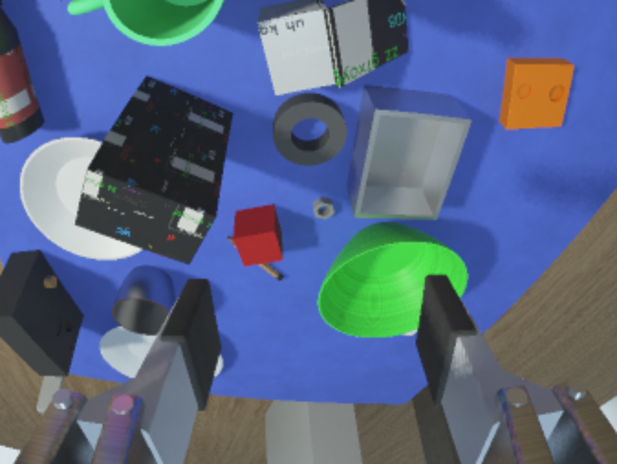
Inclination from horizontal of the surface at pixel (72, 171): 2 degrees
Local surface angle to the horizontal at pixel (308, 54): 0 degrees
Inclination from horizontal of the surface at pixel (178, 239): 0 degrees
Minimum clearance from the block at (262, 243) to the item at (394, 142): 7.3 centimetres
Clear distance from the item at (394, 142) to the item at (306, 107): 1.2 centimetres
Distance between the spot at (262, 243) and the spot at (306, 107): 13.5 centimetres
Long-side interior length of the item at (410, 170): 9.7 centimetres
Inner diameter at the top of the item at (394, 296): 15.5 centimetres
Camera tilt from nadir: 43 degrees
